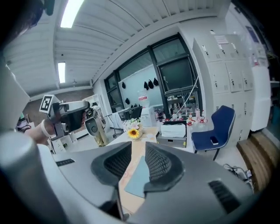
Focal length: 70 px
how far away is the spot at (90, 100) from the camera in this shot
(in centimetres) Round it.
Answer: 295
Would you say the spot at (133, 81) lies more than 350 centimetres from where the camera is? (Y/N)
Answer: N.
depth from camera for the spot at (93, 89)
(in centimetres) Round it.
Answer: 351
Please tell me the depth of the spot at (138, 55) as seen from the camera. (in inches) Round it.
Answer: 72
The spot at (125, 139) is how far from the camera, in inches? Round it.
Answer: 26
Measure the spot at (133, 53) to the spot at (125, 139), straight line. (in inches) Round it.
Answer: 94
